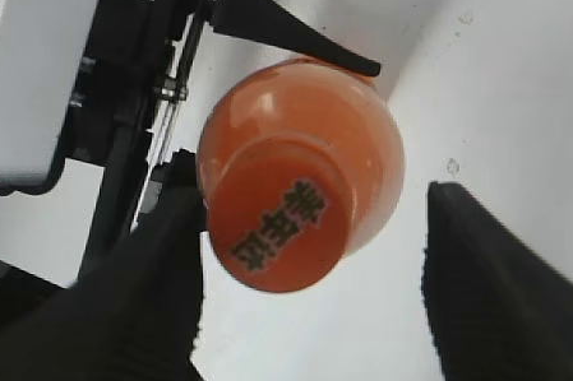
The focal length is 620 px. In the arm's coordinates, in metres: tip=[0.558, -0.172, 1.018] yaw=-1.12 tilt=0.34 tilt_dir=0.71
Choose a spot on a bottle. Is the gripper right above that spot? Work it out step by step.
Bottle: at (301, 162)
Where the gripper would land: (316, 230)
Gap right in the image ≈ -0.003 m
Gap up in the image ≈ 0.014 m
Image right, in the arm's axes = (cos(yaw), sin(yaw)) = (cos(-1.12), sin(-1.12)) = (0.436, -0.900)
Image up, in the arm's axes = (-sin(yaw), cos(yaw)) = (0.900, 0.436)
Move = gap right · image right + gap up · image up = -0.003 · (0.436, -0.900) + 0.014 · (0.900, 0.436) = (0.011, 0.009) m
Goal = tip + move = (0.558, -0.172) + (0.011, 0.009) = (0.569, -0.163) m
Distance to move = √(0.011² + 0.009²) = 0.014 m
Lined up (within 0.02 m)? 0.014 < 0.02, so yes
